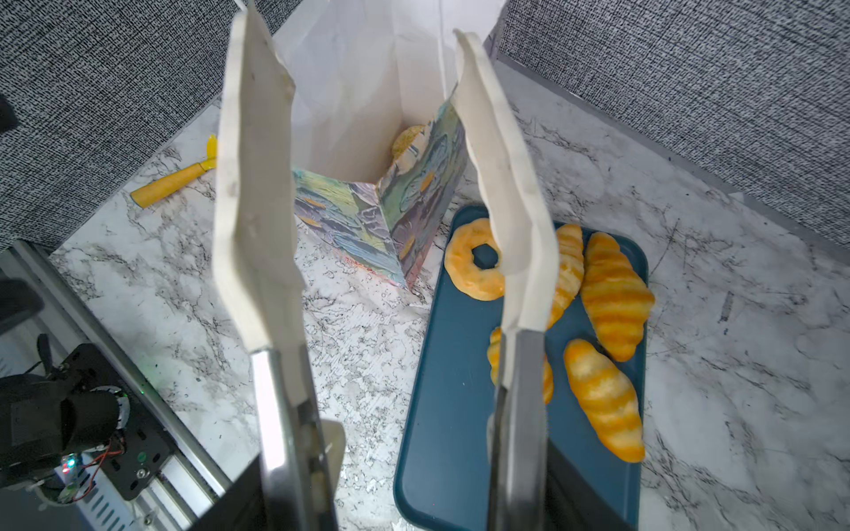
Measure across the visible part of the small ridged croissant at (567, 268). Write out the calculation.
True size ≈ 10.9 cm
Edges: (564, 311), (572, 224)
Size in pixels = √((572 - 564)² + (311 - 224)²) = 87 px
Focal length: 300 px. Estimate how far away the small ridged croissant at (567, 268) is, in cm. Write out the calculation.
Distance from the camera = focal length · true size / size in pixels = 300 · 10.9 / 87 = 37.6 cm
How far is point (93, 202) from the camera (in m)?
0.52
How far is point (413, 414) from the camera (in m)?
0.37
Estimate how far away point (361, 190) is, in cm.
16.9
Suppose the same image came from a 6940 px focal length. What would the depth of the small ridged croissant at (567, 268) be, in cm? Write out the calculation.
Distance from the camera = focal length · true size / size in pixels = 6940 · 10.9 / 87 = 869.5 cm
